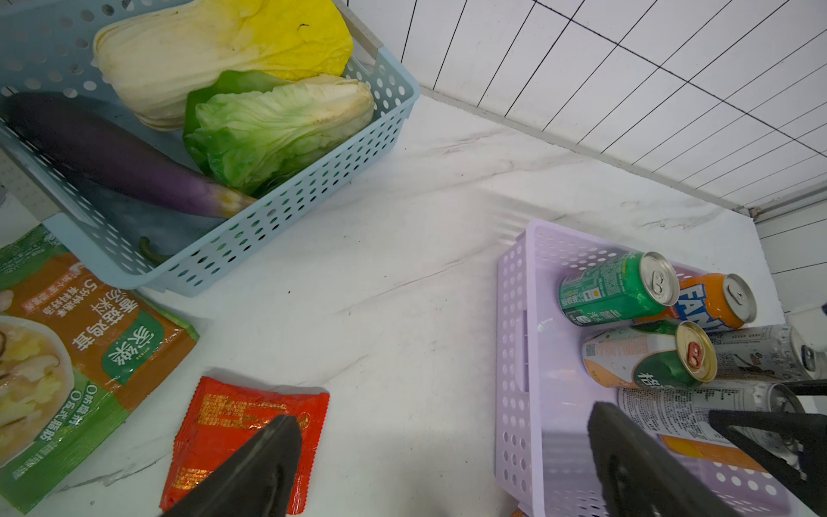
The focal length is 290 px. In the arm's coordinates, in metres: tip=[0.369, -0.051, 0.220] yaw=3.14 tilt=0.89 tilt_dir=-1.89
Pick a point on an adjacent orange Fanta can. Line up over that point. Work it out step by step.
Adjacent orange Fanta can: at (716, 298)
Spot straight below the gripper: (350, 393)
Offset right in the image: about 0.373 m
Offset up in the image: about 0.089 m
Image right, in the arm's axes = (cos(yaw), sin(yaw)) = (cos(3.14), sin(3.14)) = (-1.000, 0.002)
Image up, in the arm's axes = (-sin(yaw), cos(yaw)) = (-0.002, -1.000)
Move = offset right * image right + offset up * image up = 0.373 * (-1.000, 0.002) + 0.089 * (-0.002, -1.000) = (-0.373, -0.088) m
New position = tip + move = (0.369, -0.051) + (-0.373, -0.088) = (-0.004, -0.139) m
Distance to move = sqrt((-0.373)^2 + (-0.088)^2) = 0.383 m
Lined up already (within 0.02 m)? 0.383 >= 0.02, so no
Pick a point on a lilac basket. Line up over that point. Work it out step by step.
Lilac basket: at (526, 347)
Spot straight below the gripper: (350, 393)
Offset right in the image: about 0.144 m
Offset up in the image: about 0.037 m
Image right, in the arm's axes = (cos(yaw), sin(yaw)) = (cos(3.14), sin(3.14)) = (-1.000, 0.002)
Image up, in the arm's axes = (-sin(yaw), cos(yaw)) = (-0.002, -1.000)
Move = offset right * image right + offset up * image up = 0.144 * (-1.000, 0.002) + 0.037 * (-0.002, -1.000) = (-0.144, -0.037) m
New position = tip + move = (0.369, -0.051) + (-0.144, -0.037) = (0.225, -0.088) m
Distance to move = sqrt((-0.144)^2 + (-0.037)^2) = 0.149 m
Lined up already (within 0.02 m)? 0.149 >= 0.02, so no
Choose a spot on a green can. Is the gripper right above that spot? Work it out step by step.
Green can: at (627, 288)
Spot straight below the gripper: (350, 393)
Offset right in the image: about 0.249 m
Offset up in the image: about 0.091 m
Image right, in the arm's axes = (cos(yaw), sin(yaw)) = (cos(3.14), sin(3.14)) = (-1.000, 0.002)
Image up, in the arm's axes = (-sin(yaw), cos(yaw)) = (-0.002, -1.000)
Move = offset right * image right + offset up * image up = 0.249 * (-1.000, 0.002) + 0.091 * (-0.002, -1.000) = (-0.249, -0.091) m
New position = tip + move = (0.369, -0.051) + (-0.249, -0.091) = (0.120, -0.142) m
Distance to move = sqrt((-0.249)^2 + (-0.091)^2) = 0.265 m
Lined up (within 0.02 m)? 0.265 >= 0.02, so no
